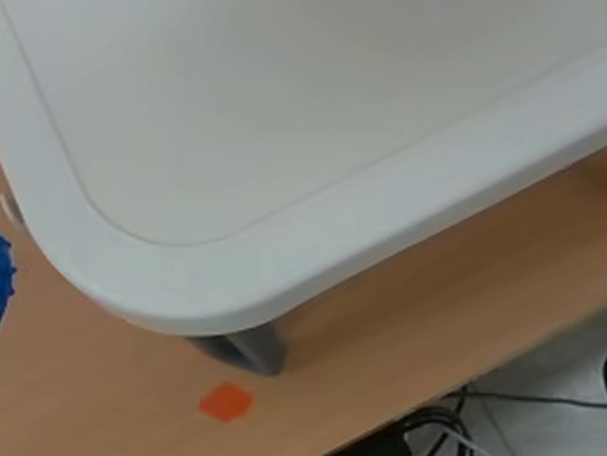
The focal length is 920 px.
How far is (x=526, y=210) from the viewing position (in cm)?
49.8

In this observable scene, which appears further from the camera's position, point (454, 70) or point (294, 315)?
point (294, 315)

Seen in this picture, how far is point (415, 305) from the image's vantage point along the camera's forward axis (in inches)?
19.35

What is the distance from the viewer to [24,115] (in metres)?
0.295

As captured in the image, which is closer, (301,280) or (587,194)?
(301,280)

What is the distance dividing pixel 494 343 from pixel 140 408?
19.1cm

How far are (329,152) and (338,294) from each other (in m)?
0.222

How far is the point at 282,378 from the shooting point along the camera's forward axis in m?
0.488

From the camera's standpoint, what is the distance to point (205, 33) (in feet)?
0.982

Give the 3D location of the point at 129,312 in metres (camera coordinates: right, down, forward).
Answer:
(-0.054, 0.026, 0.282)

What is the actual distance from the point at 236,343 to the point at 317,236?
13.2cm

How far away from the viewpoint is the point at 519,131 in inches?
10.99

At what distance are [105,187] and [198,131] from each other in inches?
1.34

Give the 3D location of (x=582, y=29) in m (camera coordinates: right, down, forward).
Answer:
(0.087, -0.062, 0.286)

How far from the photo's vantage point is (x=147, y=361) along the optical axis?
49.8 centimetres

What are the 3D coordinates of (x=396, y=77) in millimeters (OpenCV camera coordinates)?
(29, -47, 288)

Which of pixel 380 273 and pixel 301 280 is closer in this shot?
pixel 301 280

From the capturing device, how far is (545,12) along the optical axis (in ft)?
0.949

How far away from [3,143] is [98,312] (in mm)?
228

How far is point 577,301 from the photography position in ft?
1.588
